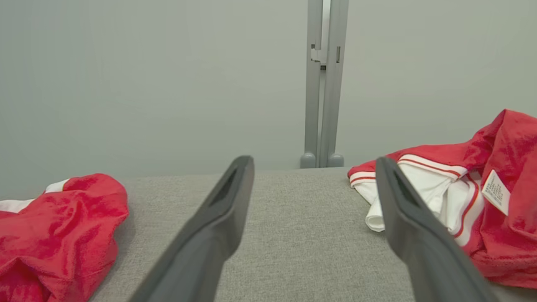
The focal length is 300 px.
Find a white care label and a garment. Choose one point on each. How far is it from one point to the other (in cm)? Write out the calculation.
White care label: at (494, 190), depth: about 24.8 cm
Garment: at (524, 251), depth: about 22.7 cm
Gap across the image: about 4.6 cm
Depth gap = 24.8 - 22.7 = 2.1 cm
Distance = sqrt(gap across the image^2 + depth gap^2) = sqrt(4.6^2 + 2.1^2) = 5.1 cm
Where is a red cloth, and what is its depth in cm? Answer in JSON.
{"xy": [10, 269], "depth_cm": 19.3}
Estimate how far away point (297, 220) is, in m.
0.319
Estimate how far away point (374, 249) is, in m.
0.282
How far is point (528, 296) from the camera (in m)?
0.240
